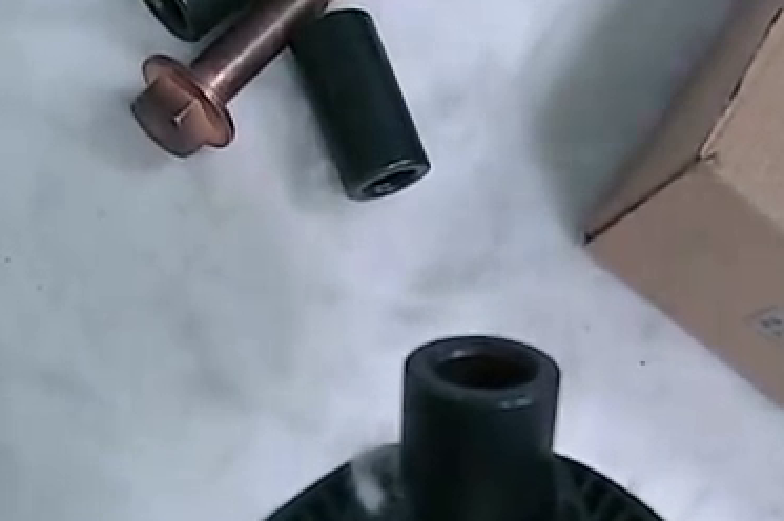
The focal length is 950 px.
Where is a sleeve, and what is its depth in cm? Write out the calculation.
Pixel: (476, 469)
Endpoints: (401, 488), (557, 499)
Span in the image = √((557 − 401)² + (499 − 488)²) = 156 px
Real span ≈ 1.9 cm
Distance = focal length × real span / span in the image = 950 × 1.9 / 156 = 11.6 cm
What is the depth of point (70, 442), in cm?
16.7
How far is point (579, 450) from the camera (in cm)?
19.3
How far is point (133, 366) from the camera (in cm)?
17.2
